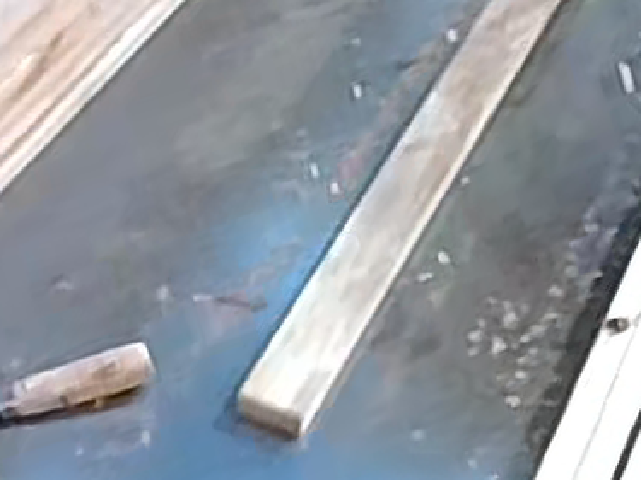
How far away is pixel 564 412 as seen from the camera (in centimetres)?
79.1

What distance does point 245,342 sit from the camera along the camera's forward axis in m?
0.85

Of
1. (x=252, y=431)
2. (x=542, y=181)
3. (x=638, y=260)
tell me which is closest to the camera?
(x=252, y=431)

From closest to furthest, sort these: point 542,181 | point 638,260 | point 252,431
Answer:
point 252,431 → point 638,260 → point 542,181

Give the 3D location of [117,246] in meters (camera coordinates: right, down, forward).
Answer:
(-0.140, 0.004, 0.927)

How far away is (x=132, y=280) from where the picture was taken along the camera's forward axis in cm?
90.1

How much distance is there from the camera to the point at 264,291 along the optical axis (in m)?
0.89

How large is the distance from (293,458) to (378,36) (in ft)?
1.48

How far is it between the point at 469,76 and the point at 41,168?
12.99 inches

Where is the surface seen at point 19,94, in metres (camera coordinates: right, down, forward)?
(-0.208, -0.101, 0.933)

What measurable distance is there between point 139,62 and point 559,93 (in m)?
0.33

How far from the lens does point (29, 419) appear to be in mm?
811

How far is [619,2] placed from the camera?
1.18 m

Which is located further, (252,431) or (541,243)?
(541,243)

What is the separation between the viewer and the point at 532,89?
1.09 meters

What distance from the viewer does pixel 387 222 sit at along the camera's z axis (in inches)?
36.39

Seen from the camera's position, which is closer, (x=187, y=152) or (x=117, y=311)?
(x=117, y=311)

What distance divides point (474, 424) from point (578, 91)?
1.195ft

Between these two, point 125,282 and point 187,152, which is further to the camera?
point 187,152

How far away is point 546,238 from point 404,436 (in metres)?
0.21

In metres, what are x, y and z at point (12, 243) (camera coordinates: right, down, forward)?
(-0.213, 0.002, 0.929)

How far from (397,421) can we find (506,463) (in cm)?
7.2

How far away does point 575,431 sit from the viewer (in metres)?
0.77
